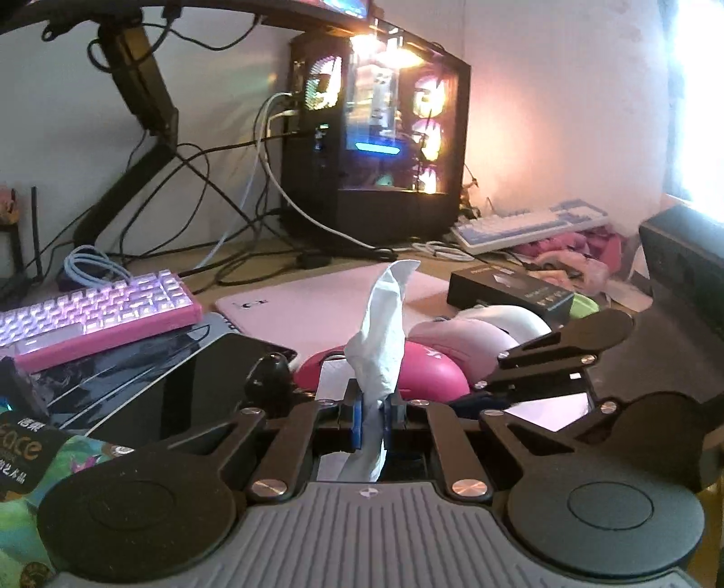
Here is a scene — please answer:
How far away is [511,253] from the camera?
63.6 cm

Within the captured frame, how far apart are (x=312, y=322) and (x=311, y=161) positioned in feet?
1.166

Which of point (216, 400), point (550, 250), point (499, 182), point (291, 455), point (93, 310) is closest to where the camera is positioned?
point (291, 455)

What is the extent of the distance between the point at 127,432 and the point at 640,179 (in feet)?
3.296

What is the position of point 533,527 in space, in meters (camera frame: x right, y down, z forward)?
(0.027, 0.036, 0.043)

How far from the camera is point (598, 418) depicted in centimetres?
10.9

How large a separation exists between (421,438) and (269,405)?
88 millimetres

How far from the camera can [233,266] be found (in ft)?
1.527

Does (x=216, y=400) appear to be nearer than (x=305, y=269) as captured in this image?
Yes

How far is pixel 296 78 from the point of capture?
0.525 metres

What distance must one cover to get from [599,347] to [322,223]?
1.584 feet

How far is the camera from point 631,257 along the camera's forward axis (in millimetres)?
573

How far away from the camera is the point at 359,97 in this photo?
0.487 m

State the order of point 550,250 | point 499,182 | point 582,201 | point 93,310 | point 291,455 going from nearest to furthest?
point 291,455, point 93,310, point 550,250, point 582,201, point 499,182

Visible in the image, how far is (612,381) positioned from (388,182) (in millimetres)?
580

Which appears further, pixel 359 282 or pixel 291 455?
pixel 359 282

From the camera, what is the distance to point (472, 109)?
868mm

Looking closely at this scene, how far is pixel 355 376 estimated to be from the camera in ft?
0.445

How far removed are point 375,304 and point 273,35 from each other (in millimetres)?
670

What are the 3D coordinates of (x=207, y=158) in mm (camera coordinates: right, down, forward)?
(-291, -270, 510)

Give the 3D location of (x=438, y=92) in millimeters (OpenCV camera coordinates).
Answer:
(153, -497, 645)

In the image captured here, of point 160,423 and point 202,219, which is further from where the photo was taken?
point 202,219

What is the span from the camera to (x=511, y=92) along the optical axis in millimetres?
767
